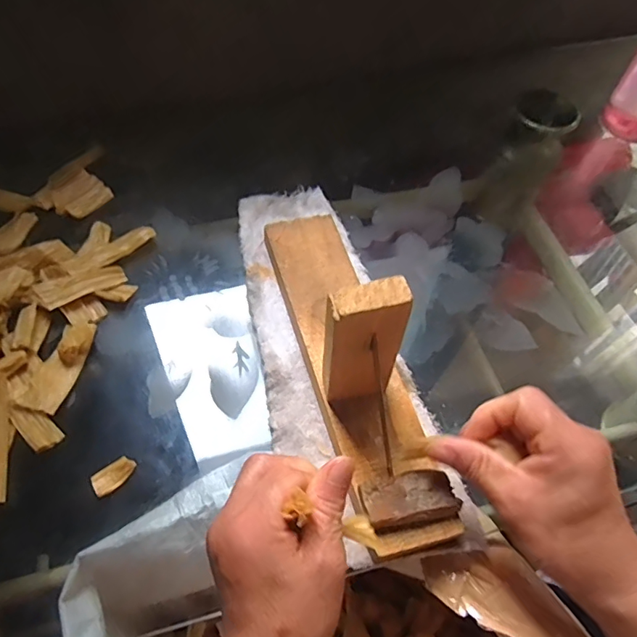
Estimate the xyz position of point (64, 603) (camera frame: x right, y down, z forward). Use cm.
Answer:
(-18.2, 20.4, 33.1)

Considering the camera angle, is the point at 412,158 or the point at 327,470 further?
the point at 412,158

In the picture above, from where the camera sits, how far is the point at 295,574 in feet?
0.748

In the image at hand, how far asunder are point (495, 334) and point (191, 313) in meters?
0.245

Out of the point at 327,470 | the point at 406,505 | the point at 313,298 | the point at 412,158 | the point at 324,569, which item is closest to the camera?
the point at 324,569

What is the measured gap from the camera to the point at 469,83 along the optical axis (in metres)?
0.591

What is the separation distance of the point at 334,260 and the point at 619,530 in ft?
0.873

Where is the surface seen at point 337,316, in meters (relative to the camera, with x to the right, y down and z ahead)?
(0.009, 0.001, 0.273)

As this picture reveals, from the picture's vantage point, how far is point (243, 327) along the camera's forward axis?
40.6 cm

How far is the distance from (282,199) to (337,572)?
1.124 ft

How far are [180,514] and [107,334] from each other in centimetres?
14.9

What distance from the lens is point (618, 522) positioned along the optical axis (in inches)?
10.22

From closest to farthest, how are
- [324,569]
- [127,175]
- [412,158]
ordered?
[324,569] → [127,175] → [412,158]

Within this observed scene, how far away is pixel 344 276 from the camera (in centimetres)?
41.5

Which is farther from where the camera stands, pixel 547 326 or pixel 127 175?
pixel 127 175

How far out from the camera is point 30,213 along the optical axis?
17.84 inches

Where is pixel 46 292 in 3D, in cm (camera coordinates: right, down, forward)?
(-21.2, -1.8, 39.2)

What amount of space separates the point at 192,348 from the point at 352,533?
191 millimetres

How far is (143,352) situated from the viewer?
1.265ft

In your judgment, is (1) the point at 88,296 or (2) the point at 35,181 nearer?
(1) the point at 88,296

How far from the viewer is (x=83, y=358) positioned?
1.228 ft

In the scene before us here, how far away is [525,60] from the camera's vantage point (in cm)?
62.2

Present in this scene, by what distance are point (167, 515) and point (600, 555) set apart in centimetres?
28.4
